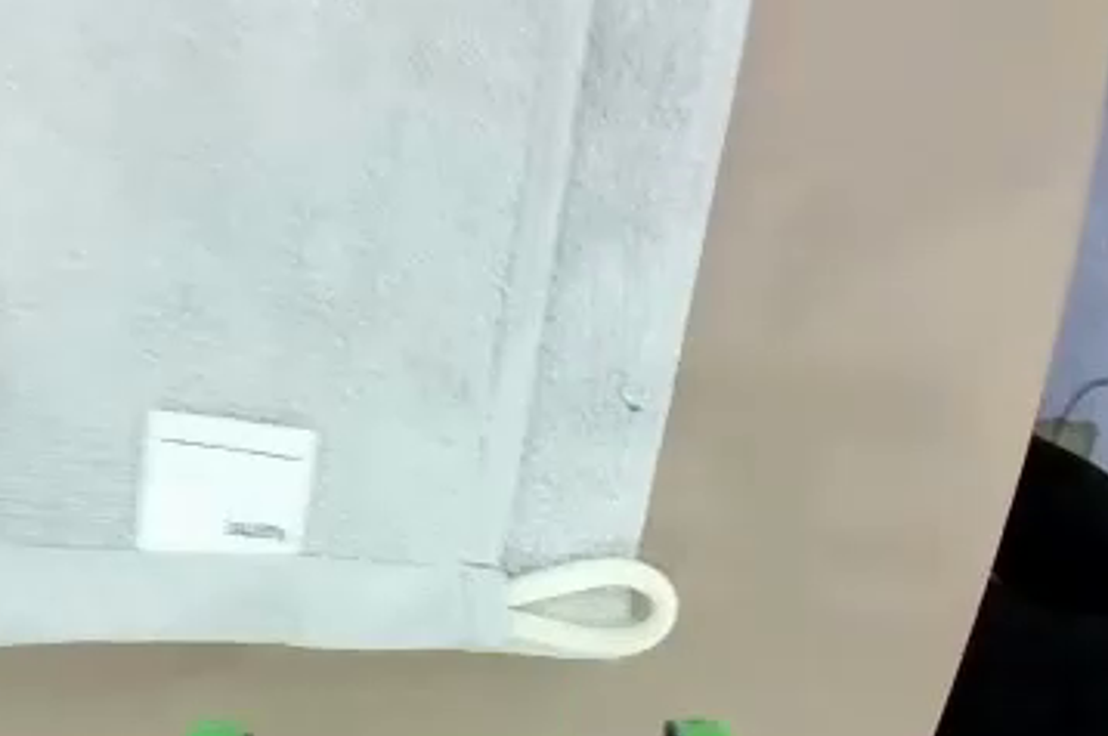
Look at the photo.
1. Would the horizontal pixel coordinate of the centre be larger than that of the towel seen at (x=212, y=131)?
yes
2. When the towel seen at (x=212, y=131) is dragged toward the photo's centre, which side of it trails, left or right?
left
